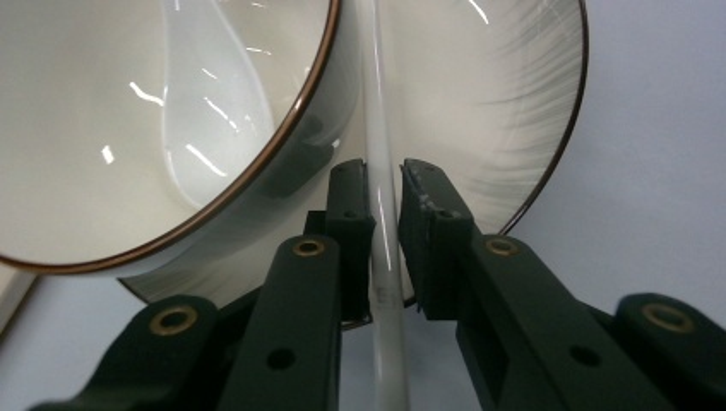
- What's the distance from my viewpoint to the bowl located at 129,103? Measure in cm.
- Approximately 12.8 cm
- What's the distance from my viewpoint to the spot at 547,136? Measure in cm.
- Approximately 10.4 cm
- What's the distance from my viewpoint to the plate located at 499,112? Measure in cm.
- Approximately 12.2 cm
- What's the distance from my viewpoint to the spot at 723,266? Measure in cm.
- Approximately 10.8 cm
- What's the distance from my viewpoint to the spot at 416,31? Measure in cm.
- Approximately 14.0 cm
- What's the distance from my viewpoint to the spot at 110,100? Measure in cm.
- Approximately 12.6 cm
